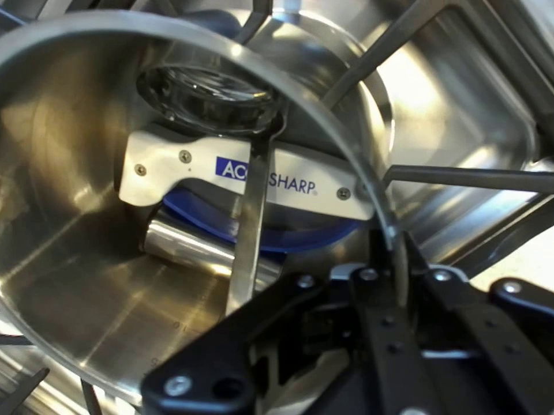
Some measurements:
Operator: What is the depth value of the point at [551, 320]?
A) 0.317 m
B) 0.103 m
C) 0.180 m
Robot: B
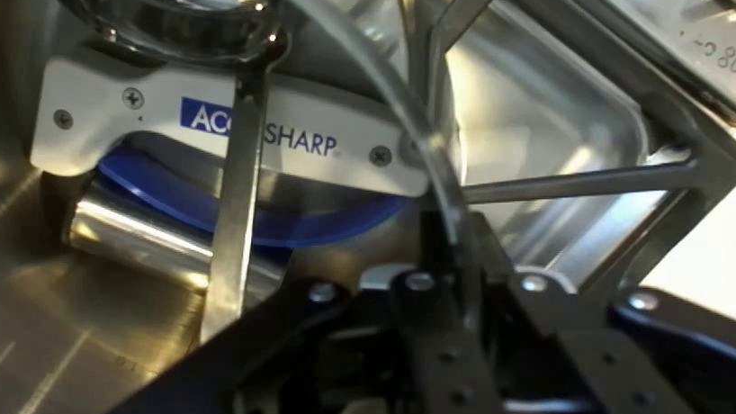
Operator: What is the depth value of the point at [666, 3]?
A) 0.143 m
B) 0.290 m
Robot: B
